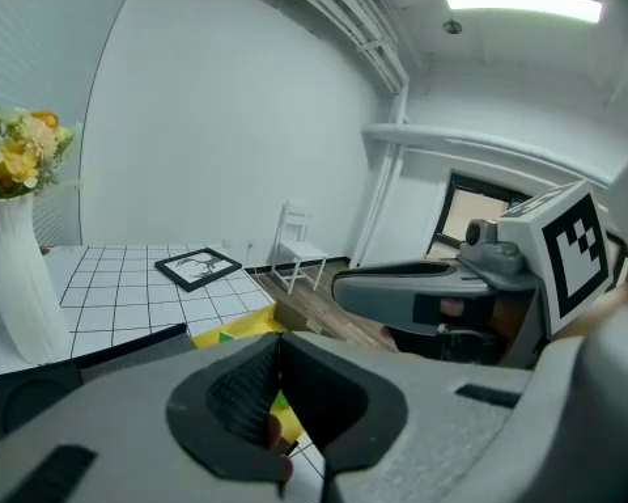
Operator: So which is further, the spot at (164, 92) or the spot at (433, 295)?
(A) the spot at (433, 295) (B) the spot at (164, 92)
Robot: B
Operator: how much farther is the spot at (453, 218) compared to the spot at (241, 147)
(A) 2.1 feet (B) 1.1 feet (C) 4.2 feet
Robot: C
Operator: What is the direct line distance between the spot at (164, 92) and the spot at (433, 295)?
(A) 5.1 feet (B) 9.5 feet
Robot: A
Operator: Find the real distance, not the image one, between the spot at (221, 287) and the spot at (393, 169).
(A) 9.5 feet (B) 5.4 feet (C) 16.7 feet (D) 3.1 feet
Robot: A
Operator: how far between the spot at (241, 147) and the spot at (454, 207)
(A) 4.7 feet (B) 9.6 feet
Robot: B
Operator: Which is further off, the spot at (393, 169) or the spot at (221, 287)?
(A) the spot at (221, 287) (B) the spot at (393, 169)
Robot: B
Operator: Need depth of the spot at (454, 207) from the camera.
(A) 4.0 feet (B) 18.7 feet (C) 1.9 feet (D) 8.7 feet
Robot: D
